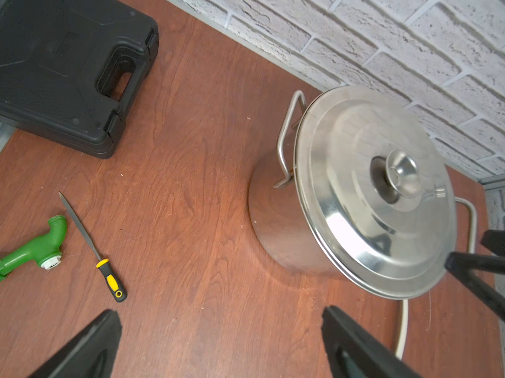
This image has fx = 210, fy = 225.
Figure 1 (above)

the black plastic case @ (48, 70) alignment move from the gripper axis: Left 8.8 inches / up 3.8 inches
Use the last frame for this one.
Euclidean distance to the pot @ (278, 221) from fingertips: 8.5 inches
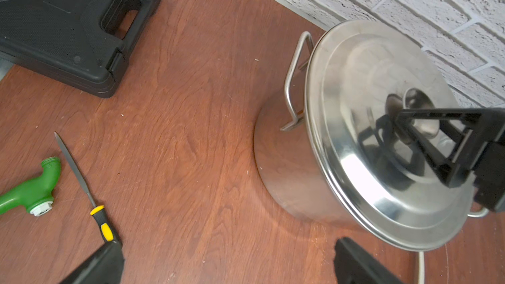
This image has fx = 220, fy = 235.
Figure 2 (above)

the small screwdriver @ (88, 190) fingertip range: 10.7 inches
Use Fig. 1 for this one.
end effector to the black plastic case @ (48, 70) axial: 9.7 inches
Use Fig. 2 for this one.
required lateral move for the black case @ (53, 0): Left
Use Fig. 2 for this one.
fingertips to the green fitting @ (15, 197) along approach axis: 5.0 inches
